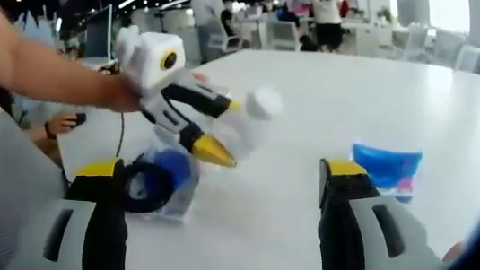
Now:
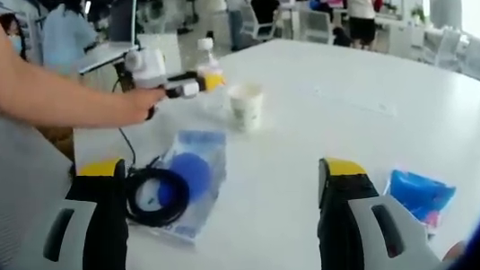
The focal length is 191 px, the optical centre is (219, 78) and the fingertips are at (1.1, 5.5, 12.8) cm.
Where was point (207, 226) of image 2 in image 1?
[192, 208]
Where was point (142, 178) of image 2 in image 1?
[130, 173]
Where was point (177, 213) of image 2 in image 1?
[163, 199]
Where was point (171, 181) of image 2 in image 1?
[156, 173]
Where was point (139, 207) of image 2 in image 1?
[130, 197]
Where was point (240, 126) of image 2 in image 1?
[217, 124]
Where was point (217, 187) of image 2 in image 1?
[198, 173]
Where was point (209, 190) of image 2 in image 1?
[191, 177]
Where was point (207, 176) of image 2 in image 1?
[189, 166]
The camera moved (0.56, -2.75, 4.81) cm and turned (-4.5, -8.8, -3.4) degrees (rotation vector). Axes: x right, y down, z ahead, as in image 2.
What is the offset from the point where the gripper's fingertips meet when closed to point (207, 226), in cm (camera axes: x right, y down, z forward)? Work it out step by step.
Match in image 1: (192, 208)
Lens distortion: too large to triangulate
Estimated depth ≈ 18.9 cm
Right of the camera ≈ -1.6 cm
Down from the camera ≈ 19.0 cm
From the fingertips = (right, down, depth) − fingertips = (-1.6, 19.0, 18.9) − (1.1, 5.5, 12.8) = (-2.7, 13.5, 6.1) cm
Between the fingers? no
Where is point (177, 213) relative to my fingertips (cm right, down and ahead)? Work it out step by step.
Match in image 1: (163, 199)
Lens distortion: too large to triangulate
Estimated depth ≈ 19.7 cm
Right of the camera ≈ -5.5 cm
Down from the camera ≈ 17.4 cm
From the fingertips = (right, down, depth) − fingertips = (-5.5, 17.4, 19.7) − (1.1, 5.5, 12.8) = (-6.6, 11.9, 6.9) cm
Between the fingers? no
